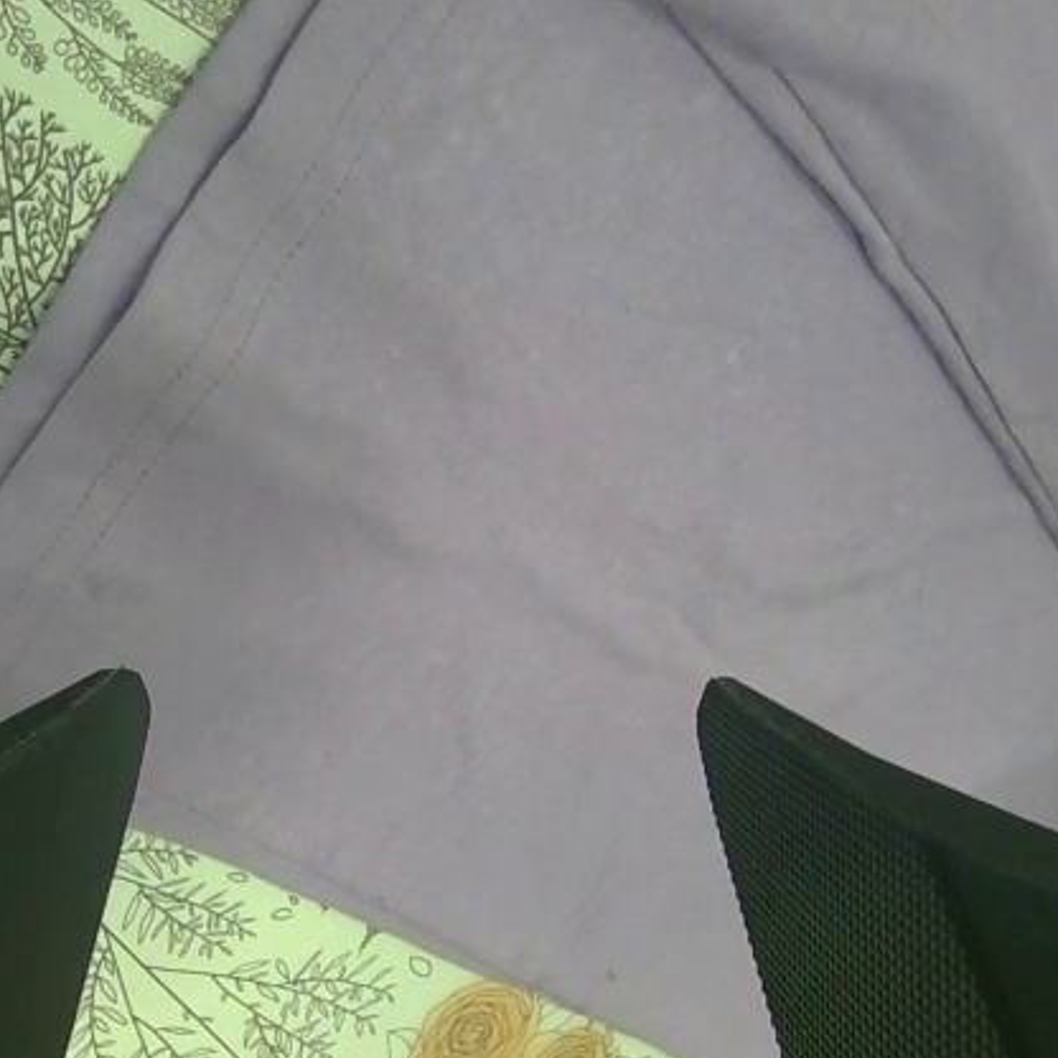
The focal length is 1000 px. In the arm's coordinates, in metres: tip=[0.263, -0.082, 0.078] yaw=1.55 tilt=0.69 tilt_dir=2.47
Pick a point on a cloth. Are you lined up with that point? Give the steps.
Cloth: pixel (507, 415)
Spot straight below the gripper: (276, 567)
Offset right in the image ≈ 0.052 m
Offset up in the image ≈ 0.028 m
Image right, in the arm's axes = (cos(yaw), sin(yaw)) = (cos(1.55), sin(1.55)) = (0.021, 1.000)
Image up, in the arm's axes = (-sin(yaw), cos(yaw)) = (-1.000, 0.021)
Move = offset right × image right + offset up × image up = 0.052 × (0.021, 1.000) + 0.028 × (-1.000, 0.021) = (-0.027, 0.053) m
Goal = tip + move = (0.263, -0.082) + (-0.027, 0.053) = (0.236, -0.029) m
Distance to move = √((-0.027)² + 0.053²) = 0.059 m
Lined up (within 0.02 m)? 0.059 ≥ 0.02, so no
